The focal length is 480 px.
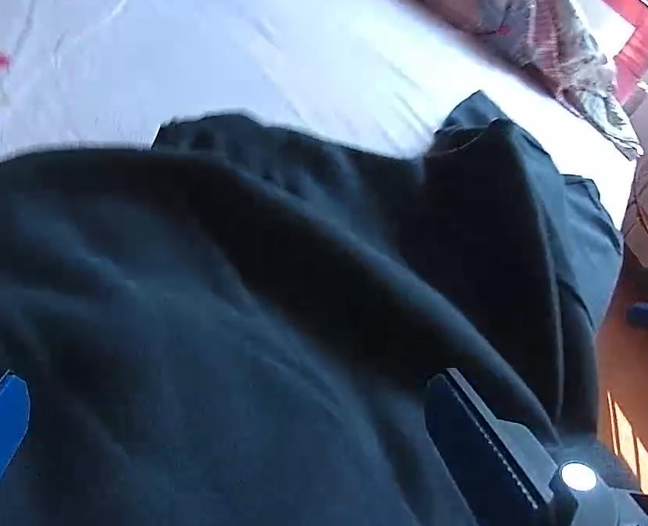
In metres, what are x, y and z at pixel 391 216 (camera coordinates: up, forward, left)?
(0.029, 0.305, -0.043)

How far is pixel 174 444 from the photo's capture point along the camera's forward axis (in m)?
0.144

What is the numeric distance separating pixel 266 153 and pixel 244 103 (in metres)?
0.068

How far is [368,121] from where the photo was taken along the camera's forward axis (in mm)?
401

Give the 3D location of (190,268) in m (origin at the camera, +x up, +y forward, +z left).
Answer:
(-0.003, 0.199, 0.056)

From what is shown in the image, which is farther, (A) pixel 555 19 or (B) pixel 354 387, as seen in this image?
(A) pixel 555 19

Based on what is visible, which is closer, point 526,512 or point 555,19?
point 526,512

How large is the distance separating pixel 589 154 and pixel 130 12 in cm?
79.1

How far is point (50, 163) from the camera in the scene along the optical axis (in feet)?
0.617

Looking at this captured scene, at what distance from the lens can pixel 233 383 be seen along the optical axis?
169 mm

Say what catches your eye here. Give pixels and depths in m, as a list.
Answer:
- dark navy pants (193, 343): 0.170 m
- bed (67, 29): 0.287 m

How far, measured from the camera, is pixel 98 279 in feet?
0.539

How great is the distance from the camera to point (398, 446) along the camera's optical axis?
193 mm

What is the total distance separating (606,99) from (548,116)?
1.395 ft

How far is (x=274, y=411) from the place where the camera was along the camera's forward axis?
0.561 ft

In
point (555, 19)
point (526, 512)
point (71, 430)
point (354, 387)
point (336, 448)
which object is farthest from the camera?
point (555, 19)

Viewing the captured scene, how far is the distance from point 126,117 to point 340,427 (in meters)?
0.206

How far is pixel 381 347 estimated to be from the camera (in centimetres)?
21.8
